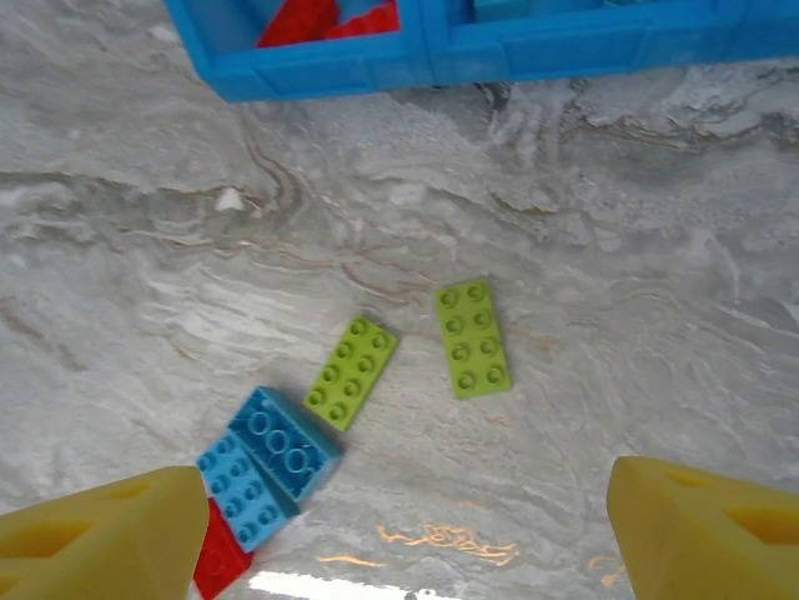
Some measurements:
Suppose the photo is turned upside down. Does the lime green lego at pixel (358, 359) end up nearer the bottom than the red lego at pixel (222, 561)? Yes
If this photo were flipped upside down, would the red lego at pixel (222, 561) appear above the lime green lego at pixel (358, 359)? Yes
Rotate this picture by 180°. Which side is the lime green lego at pixel (358, 359) on relative to the red lego at pixel (222, 561), left or right? Left
If I nudge the red lego at pixel (222, 561) away from the lime green lego at pixel (358, 359), which way does it travel in the photo, left or right? Left
Would a gripper entering from the left border of the photo reach the light blue studded plastic brick at pixel (256, 509) sooner than one entering from the right border? Yes
